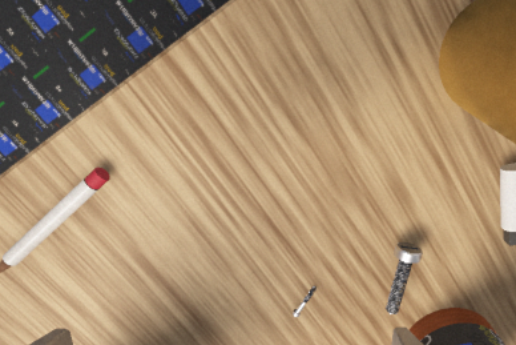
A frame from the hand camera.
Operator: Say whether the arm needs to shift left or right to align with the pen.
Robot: left
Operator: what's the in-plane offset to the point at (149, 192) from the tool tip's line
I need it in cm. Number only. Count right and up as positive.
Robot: [-5.8, 2.0]
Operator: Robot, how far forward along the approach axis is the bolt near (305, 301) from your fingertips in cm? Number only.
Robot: 9.5
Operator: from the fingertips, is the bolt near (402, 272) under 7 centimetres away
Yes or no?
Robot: no
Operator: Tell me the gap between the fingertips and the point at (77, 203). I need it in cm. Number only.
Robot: 13.0
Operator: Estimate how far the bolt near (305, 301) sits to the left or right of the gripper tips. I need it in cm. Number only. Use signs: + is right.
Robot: 2.5
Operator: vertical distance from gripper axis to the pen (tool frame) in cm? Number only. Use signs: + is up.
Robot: 0.9
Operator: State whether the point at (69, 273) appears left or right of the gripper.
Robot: left
